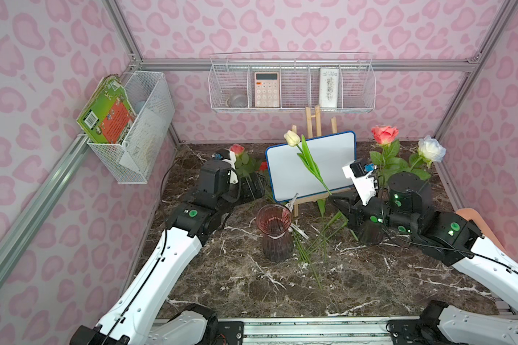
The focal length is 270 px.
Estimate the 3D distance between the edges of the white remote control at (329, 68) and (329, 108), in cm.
13.6
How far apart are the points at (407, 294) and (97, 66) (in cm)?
113.7
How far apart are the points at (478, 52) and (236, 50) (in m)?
0.847
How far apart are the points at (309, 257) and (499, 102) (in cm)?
81.5
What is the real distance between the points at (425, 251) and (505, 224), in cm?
62.2
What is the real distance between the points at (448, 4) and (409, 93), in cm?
32.9
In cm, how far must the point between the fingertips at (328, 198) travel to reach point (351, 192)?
6.5
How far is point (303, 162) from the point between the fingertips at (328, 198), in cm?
11.0
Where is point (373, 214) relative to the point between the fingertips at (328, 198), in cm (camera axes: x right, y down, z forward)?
7.9, 2.1, -9.5
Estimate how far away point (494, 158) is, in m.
0.939
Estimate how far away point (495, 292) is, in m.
0.446
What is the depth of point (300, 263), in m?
0.882
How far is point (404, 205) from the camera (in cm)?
48.5
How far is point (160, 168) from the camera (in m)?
1.155
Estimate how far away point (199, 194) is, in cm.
55.9
